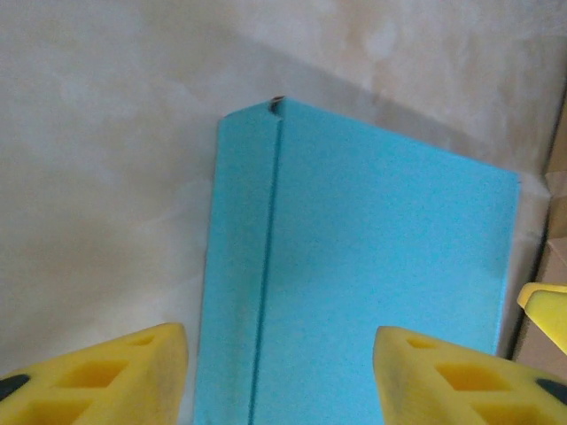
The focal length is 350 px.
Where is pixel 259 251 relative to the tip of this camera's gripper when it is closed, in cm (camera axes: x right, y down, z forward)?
(-0.6, -2.4, 0.7)

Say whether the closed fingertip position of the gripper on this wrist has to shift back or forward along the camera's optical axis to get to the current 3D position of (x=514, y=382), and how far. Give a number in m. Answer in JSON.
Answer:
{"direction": "back", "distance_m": 0.031}

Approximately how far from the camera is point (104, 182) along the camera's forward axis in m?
0.098

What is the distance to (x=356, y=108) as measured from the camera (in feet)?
0.519

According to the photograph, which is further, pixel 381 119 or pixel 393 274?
pixel 381 119

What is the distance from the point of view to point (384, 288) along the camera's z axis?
13.7 cm

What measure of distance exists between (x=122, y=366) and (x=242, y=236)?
4.8 cm

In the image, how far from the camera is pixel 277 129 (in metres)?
0.098

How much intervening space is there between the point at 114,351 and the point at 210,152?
0.219 feet

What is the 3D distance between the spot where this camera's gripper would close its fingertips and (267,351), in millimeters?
13

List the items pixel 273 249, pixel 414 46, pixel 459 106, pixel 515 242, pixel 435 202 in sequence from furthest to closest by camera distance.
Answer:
1. pixel 515 242
2. pixel 459 106
3. pixel 414 46
4. pixel 435 202
5. pixel 273 249

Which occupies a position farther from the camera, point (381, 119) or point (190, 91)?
point (381, 119)

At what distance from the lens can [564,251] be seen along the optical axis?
362 mm

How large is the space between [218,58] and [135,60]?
1.06 inches

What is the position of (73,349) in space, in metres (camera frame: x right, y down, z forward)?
(-0.058, 0.038, 0.098)

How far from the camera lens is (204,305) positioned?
120 mm

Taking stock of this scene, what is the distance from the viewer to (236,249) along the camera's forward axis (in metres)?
0.107

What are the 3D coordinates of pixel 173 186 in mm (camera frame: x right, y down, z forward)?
(-33, -9, 110)

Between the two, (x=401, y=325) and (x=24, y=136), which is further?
(x=401, y=325)

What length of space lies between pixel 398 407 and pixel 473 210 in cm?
13.2

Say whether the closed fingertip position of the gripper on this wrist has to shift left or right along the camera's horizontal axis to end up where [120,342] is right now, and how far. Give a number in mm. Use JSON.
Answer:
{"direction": "left", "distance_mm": 36}

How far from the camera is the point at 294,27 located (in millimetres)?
131

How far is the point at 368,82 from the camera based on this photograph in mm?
161

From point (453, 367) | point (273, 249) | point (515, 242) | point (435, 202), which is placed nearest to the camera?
point (453, 367)

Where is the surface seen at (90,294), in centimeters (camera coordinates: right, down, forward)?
(-5.3, 2.3, 9.9)
